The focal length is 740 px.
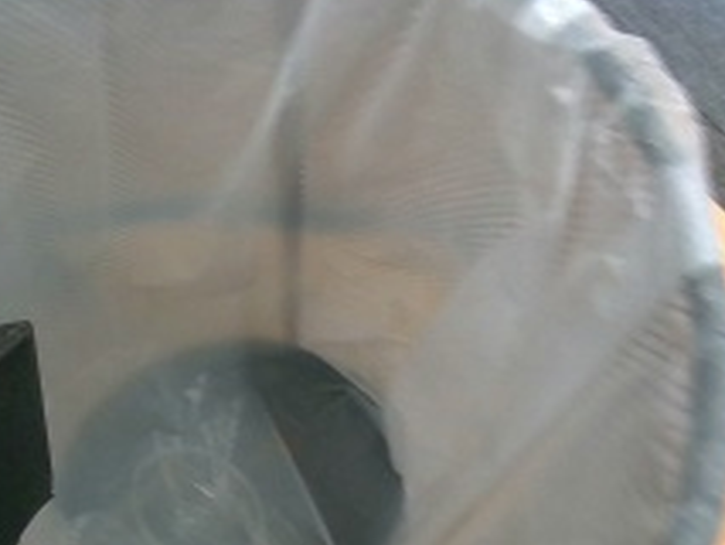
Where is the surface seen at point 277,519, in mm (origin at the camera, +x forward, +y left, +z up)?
(365, 43, -124)

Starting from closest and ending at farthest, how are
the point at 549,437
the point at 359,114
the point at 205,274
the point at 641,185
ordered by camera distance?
1. the point at 641,185
2. the point at 549,437
3. the point at 359,114
4. the point at 205,274

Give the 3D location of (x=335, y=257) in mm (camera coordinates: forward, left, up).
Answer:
(320, 12, 6)

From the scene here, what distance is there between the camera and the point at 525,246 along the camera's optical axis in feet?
0.650

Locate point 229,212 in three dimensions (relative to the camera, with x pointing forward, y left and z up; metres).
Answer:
(0.297, 0.054, 0.024)

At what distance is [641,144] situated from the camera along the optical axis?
0.524 feet

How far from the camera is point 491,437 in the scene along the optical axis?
0.772ft

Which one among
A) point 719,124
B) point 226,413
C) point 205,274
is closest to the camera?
point 205,274

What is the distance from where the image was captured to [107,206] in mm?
280

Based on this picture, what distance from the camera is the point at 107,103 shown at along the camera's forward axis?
24.3 centimetres

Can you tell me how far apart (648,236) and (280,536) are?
26.8 cm

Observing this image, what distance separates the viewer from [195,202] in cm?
29.0

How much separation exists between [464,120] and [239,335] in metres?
0.214

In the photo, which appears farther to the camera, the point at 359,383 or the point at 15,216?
the point at 359,383

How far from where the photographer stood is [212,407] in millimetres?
387

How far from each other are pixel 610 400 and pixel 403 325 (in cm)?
15.4

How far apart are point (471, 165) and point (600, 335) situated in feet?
0.230

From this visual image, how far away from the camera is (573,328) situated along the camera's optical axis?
0.181 m

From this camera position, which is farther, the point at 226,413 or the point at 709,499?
the point at 226,413

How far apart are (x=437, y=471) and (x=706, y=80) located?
1401mm

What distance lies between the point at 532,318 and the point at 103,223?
174 mm

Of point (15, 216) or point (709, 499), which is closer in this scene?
point (709, 499)

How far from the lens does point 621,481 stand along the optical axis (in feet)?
0.475
